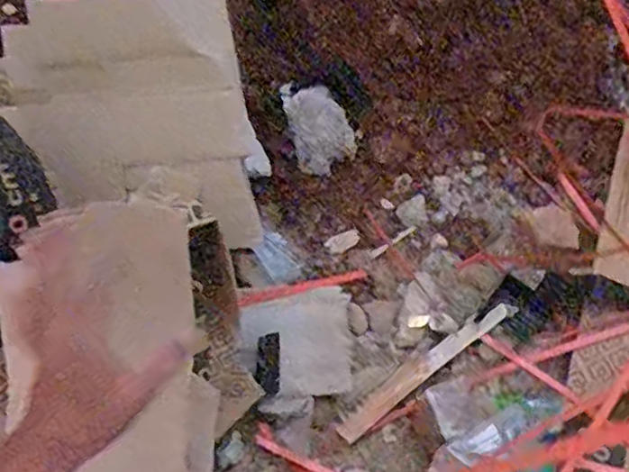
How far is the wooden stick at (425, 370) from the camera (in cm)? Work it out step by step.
Edge pixels: (339, 434), (504, 302)
Physical size ≈ 23.7 cm
Size in the image = √((504 - 339)² + (434 - 302)²) = 211 px
Focal length ≈ 670 px
Depth = focal length × physical size / size in the image = 670 × 23.7 / 211 = 75.3 cm
